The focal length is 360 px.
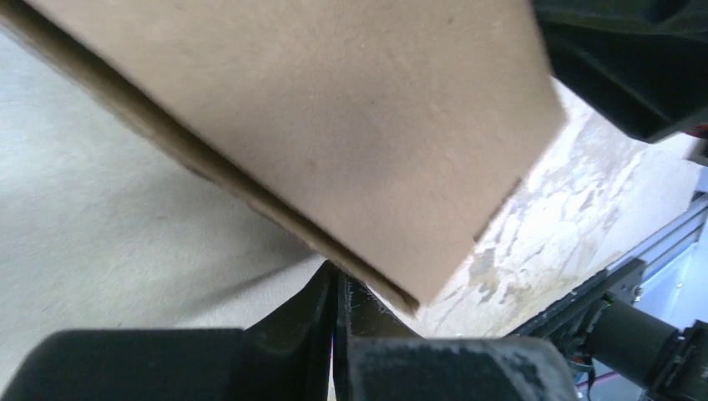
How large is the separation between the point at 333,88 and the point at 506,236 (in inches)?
7.79

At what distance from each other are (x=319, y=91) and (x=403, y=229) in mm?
49

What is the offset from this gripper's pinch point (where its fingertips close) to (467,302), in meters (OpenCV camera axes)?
(0.081, 0.043, 0.095)

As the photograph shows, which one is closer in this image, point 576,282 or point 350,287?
point 350,287

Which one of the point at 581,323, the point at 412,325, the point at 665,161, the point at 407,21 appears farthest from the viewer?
the point at 665,161

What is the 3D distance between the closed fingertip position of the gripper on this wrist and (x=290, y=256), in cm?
2.2

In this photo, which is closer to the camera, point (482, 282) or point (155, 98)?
point (155, 98)

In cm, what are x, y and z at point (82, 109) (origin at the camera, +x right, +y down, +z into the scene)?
(-7.7, -2.6, 9.9)

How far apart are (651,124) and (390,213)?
95 mm

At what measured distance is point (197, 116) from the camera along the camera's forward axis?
0.069 m

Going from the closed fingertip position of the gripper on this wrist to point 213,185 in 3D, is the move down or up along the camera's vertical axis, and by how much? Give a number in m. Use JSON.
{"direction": "up", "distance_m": 0.030}

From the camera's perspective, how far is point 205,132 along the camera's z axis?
0.071 meters

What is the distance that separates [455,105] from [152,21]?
0.077 meters

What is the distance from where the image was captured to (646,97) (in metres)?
0.110

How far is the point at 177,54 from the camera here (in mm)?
64

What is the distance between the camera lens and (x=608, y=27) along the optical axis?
0.310ft

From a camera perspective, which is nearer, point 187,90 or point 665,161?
point 187,90

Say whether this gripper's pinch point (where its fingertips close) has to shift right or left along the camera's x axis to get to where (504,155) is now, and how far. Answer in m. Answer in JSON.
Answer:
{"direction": "right", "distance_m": 0.058}

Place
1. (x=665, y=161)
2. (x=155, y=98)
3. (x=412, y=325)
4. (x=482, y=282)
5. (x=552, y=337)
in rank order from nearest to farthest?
(x=155, y=98), (x=412, y=325), (x=482, y=282), (x=552, y=337), (x=665, y=161)

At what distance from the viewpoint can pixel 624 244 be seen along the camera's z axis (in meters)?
0.377

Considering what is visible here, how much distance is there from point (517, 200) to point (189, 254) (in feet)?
0.648

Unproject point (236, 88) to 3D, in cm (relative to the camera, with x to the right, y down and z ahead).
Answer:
(-2.4, -2.2, 7.1)

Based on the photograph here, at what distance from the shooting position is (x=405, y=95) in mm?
94

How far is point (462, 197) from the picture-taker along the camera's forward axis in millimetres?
119

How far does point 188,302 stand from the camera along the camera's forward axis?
13.5cm

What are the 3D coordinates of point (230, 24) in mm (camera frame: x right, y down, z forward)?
(-24, -33, 67)
